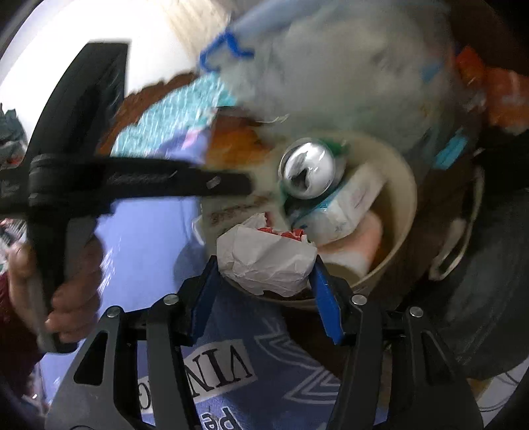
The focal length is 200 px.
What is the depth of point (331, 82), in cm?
17.5
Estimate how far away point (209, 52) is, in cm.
23.5
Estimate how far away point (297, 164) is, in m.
0.180
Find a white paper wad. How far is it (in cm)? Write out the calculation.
Position in the image: (260, 260)
Edge pixels: (216, 251), (307, 276)
Span in the image = sqrt((307 - 216)^2 + (276 - 251)^2) = 94 px
Physical span ≈ 5.1 cm
Depth = focal length * physical span / span in the image = 200 * 5.1 / 94 = 10.9 cm
